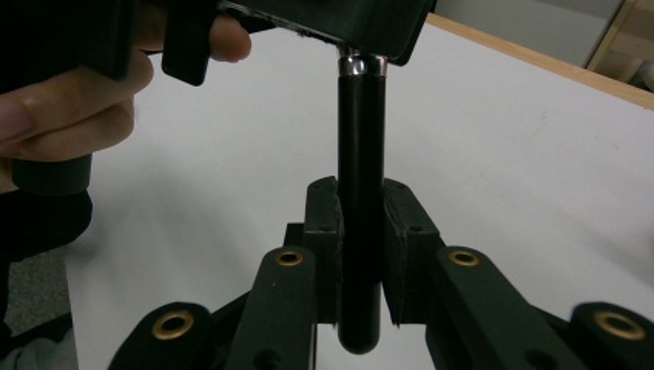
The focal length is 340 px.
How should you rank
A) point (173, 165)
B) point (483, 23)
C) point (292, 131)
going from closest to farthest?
point (173, 165)
point (292, 131)
point (483, 23)

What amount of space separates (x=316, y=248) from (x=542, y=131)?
31.3 cm

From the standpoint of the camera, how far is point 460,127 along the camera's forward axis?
31.0 cm

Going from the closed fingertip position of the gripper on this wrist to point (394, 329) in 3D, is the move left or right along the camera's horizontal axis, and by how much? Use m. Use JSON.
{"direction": "right", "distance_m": 0.027}

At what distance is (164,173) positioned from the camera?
0.26m

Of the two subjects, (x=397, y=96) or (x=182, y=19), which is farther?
(x=397, y=96)

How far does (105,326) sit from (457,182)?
245 mm

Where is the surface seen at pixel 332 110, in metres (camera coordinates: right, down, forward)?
(0.006, -0.073, 0.332)

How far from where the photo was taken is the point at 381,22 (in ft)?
0.23

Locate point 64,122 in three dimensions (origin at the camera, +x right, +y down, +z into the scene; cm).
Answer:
(-8.2, -1.9, 10.4)

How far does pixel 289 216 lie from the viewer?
23.2 centimetres

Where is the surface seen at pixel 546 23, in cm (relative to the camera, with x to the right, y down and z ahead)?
(83.8, -61.0, 126.2)

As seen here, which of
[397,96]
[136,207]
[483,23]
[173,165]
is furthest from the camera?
[483,23]

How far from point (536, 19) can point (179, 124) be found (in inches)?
58.04

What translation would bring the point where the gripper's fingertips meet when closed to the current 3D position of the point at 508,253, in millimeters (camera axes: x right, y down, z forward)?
(106, 37, 97)

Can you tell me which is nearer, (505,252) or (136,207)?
(505,252)

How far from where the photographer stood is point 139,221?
22.8cm

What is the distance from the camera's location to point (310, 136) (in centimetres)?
29.9

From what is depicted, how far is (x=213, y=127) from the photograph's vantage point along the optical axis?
30.9cm

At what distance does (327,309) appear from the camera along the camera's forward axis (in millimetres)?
75

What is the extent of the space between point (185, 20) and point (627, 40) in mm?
1536

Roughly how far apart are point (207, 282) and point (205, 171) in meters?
0.10

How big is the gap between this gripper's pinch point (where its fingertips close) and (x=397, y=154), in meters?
0.18

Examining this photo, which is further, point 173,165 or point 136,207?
point 173,165

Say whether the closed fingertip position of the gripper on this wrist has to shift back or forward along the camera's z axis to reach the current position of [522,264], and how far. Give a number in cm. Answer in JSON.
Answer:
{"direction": "forward", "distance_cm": 9.2}

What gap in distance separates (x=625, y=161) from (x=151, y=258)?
36.9cm

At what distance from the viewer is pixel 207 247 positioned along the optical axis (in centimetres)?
21.3
